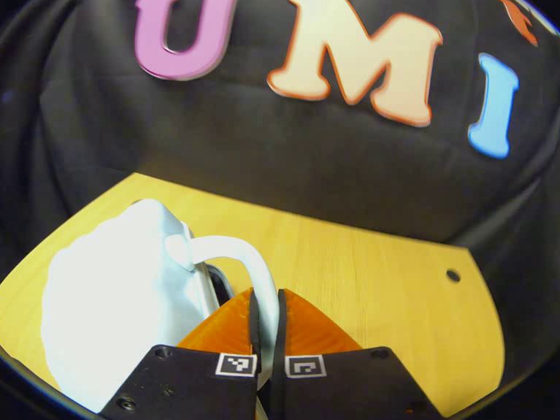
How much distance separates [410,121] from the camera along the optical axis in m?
0.395

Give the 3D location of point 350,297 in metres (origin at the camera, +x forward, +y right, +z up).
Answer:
(0.405, 0.135, -0.192)

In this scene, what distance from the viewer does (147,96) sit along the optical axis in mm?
451

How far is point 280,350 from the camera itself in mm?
79

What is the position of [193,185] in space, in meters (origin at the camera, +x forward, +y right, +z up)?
(0.608, -0.237, 0.076)

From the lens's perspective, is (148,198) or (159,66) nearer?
(159,66)

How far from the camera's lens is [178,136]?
0.515m

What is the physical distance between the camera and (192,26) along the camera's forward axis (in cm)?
31.6

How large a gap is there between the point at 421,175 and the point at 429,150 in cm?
7.3

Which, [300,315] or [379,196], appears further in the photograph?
[379,196]

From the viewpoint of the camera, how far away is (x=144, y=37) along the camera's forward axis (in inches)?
13.16

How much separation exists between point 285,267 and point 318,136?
0.310m

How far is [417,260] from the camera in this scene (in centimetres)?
51.8

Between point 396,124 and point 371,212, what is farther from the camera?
point 371,212

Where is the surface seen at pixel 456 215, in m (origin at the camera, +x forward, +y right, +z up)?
(0.511, 0.488, -0.027)

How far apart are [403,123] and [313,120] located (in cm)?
19.0

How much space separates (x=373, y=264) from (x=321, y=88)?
0.440 metres

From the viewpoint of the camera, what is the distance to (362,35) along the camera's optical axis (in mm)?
304

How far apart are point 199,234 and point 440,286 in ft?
1.922

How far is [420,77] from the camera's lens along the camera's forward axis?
0.332m

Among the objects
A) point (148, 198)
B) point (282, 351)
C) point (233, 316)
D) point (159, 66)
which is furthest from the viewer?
point (148, 198)

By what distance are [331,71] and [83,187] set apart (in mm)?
904

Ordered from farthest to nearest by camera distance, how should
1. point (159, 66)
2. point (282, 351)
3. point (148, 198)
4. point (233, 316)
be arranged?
1. point (148, 198)
2. point (159, 66)
3. point (233, 316)
4. point (282, 351)
